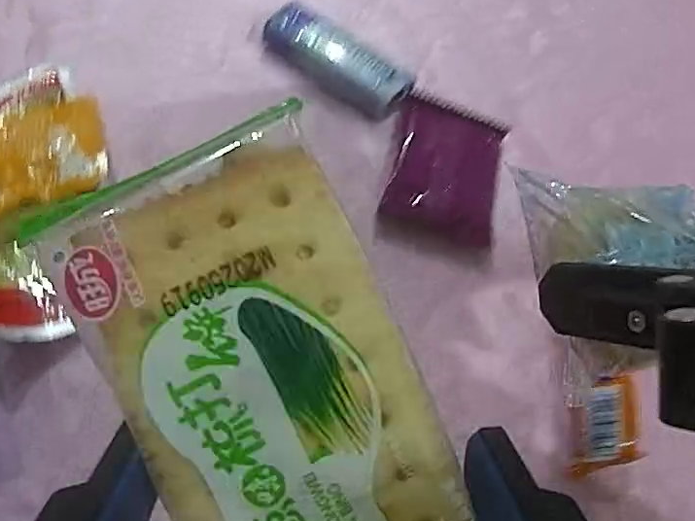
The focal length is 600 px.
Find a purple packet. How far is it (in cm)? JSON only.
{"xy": [442, 183], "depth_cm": 24.1}
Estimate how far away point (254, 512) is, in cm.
9.6
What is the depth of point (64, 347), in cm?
20.0
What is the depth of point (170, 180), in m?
0.101
